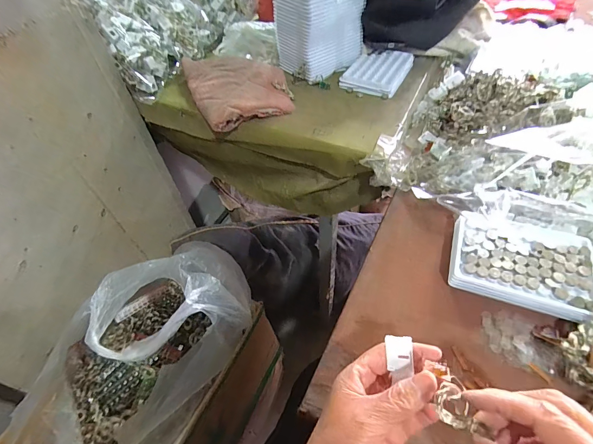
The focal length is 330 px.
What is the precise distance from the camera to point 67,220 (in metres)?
0.521

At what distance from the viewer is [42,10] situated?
424mm

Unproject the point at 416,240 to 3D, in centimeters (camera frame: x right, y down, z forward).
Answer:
(14.6, 2.2, 40.3)

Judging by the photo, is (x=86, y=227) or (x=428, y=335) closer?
(x=428, y=335)

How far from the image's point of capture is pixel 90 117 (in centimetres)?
51.3

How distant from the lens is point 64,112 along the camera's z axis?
1.557ft

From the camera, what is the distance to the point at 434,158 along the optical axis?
1.550ft

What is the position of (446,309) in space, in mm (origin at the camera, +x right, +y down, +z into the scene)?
(156, 91, 342)

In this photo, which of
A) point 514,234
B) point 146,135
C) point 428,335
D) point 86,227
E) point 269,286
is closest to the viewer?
point 428,335

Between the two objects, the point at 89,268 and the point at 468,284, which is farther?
the point at 89,268

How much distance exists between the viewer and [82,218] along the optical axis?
0.546 m

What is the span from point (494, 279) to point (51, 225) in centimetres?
59.9

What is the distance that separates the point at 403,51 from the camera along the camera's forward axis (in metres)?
0.600

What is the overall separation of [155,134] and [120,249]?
23.5cm

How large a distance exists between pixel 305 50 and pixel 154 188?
15.23 inches

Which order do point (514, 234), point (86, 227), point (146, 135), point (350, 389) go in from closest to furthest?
point (350, 389) < point (514, 234) < point (86, 227) < point (146, 135)

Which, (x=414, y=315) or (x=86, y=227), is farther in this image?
(x=86, y=227)

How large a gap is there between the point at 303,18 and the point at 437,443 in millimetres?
555

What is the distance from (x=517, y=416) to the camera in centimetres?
18.5

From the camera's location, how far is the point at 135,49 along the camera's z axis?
0.560m

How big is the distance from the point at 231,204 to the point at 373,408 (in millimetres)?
898

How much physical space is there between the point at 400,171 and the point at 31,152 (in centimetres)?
50.7

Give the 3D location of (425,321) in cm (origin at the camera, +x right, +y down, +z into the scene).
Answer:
(13.1, 10.1, 33.5)
